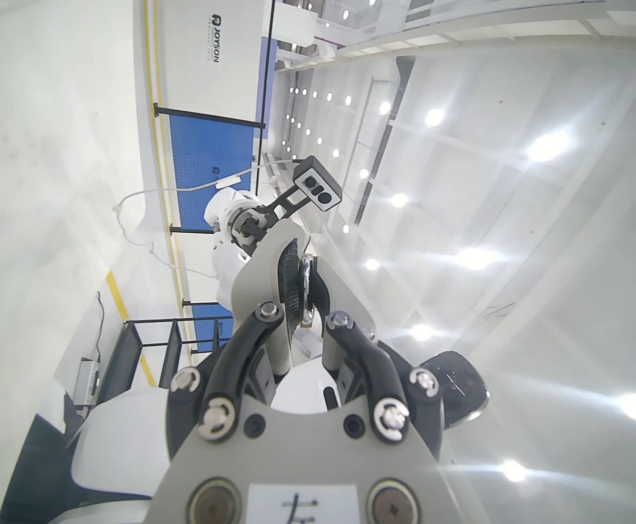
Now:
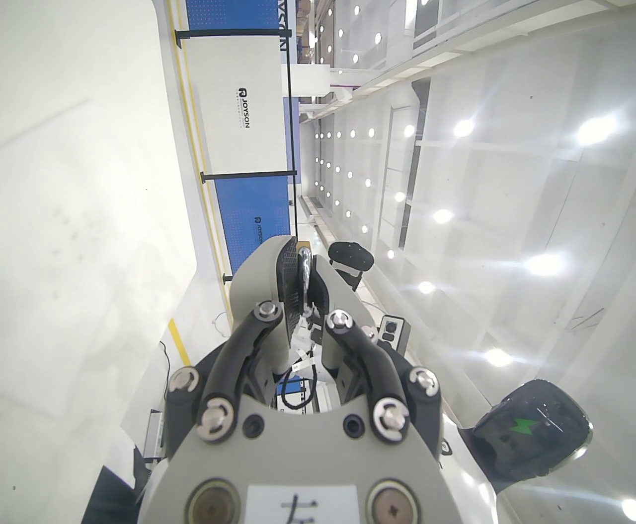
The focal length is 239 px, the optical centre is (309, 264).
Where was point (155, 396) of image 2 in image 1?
[87, 345]
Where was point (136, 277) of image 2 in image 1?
[80, 214]
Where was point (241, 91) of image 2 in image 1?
[215, 18]
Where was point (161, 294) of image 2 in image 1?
[106, 237]
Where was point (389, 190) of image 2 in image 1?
[355, 165]
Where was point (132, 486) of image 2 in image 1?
[62, 431]
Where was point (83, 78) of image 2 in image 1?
out of view
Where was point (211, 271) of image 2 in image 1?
[157, 219]
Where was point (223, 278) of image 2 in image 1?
[170, 228]
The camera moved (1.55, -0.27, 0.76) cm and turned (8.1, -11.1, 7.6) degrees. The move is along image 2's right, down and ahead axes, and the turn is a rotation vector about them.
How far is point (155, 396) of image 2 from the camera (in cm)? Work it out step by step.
In image 1: (87, 345)
Lens distortion: too large to triangulate
Depth by eye ≈ 166.5 cm
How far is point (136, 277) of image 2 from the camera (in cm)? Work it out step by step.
In image 1: (80, 214)
Lens distortion: too large to triangulate
Depth by eye ≈ 36.7 cm
